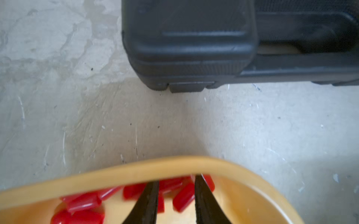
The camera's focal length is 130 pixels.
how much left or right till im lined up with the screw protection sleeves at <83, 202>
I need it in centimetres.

left: 7.0

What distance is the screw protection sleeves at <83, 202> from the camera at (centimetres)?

9.2

